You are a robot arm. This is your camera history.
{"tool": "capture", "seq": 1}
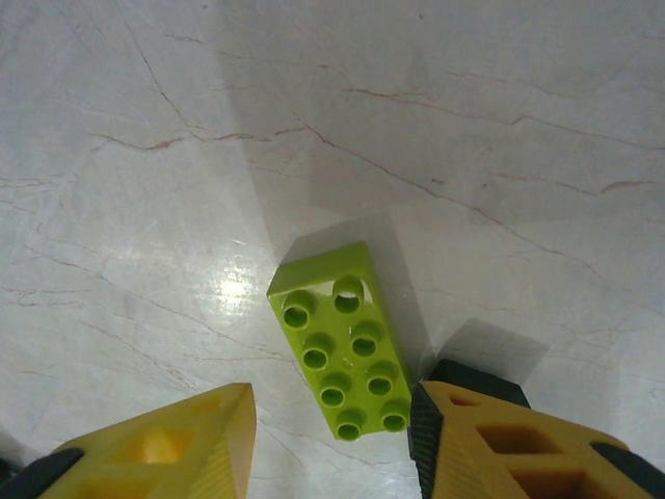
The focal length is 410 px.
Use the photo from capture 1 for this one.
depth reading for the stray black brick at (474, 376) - 14.1 centimeters
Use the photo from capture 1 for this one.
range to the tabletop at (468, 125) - 11.8 centimeters
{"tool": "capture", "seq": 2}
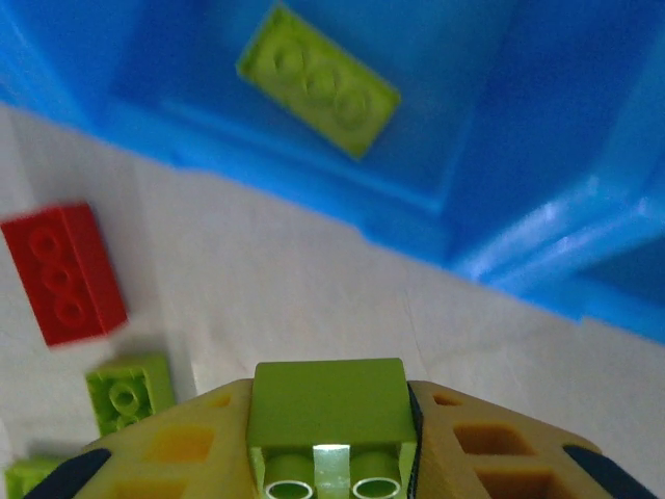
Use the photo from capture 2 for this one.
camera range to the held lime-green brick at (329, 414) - 7.7 centimeters
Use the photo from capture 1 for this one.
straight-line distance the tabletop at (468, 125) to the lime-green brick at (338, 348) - 7.8 centimeters
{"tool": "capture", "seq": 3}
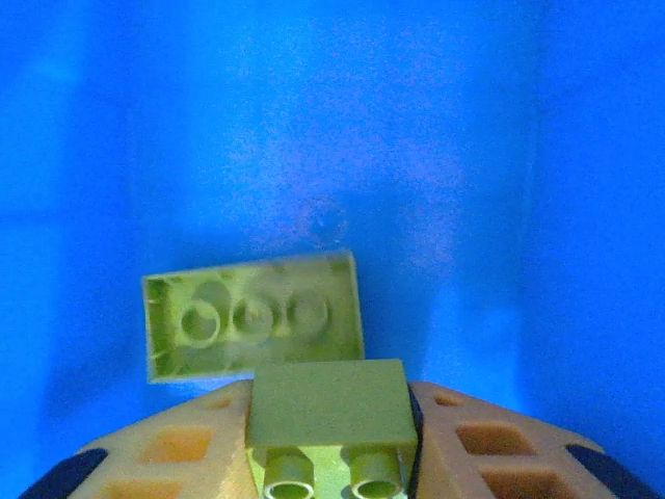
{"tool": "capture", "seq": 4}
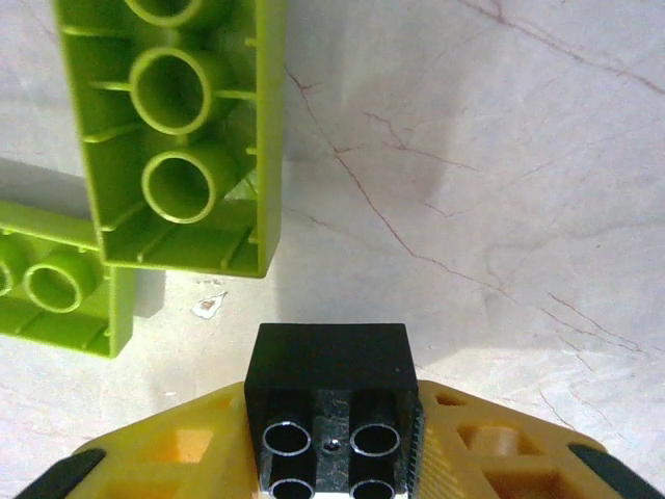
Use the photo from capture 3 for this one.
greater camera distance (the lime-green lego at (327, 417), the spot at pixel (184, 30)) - the spot at pixel (184, 30)
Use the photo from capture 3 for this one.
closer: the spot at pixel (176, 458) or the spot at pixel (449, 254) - the spot at pixel (176, 458)
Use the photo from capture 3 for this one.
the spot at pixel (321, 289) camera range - 11.5 centimeters
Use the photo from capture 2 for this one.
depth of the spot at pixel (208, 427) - 7.0 centimeters
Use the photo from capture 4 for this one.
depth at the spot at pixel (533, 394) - 11.5 centimeters
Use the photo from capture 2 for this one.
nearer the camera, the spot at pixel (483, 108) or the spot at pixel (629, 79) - the spot at pixel (629, 79)
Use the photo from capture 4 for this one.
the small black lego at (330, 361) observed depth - 8.1 centimeters
